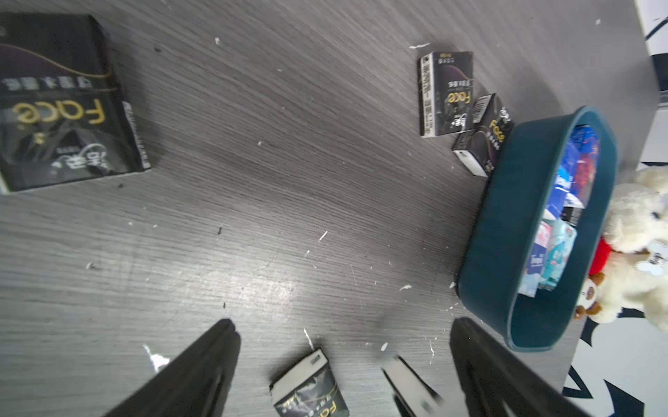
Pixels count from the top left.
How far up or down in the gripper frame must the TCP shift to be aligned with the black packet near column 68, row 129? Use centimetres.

6.9 up

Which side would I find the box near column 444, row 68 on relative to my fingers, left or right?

right

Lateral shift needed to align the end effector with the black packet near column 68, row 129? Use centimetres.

11.5 left

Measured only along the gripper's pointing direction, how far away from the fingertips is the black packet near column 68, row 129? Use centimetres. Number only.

3.9

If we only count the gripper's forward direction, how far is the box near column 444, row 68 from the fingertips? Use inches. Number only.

6.1

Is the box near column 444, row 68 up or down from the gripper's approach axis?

up

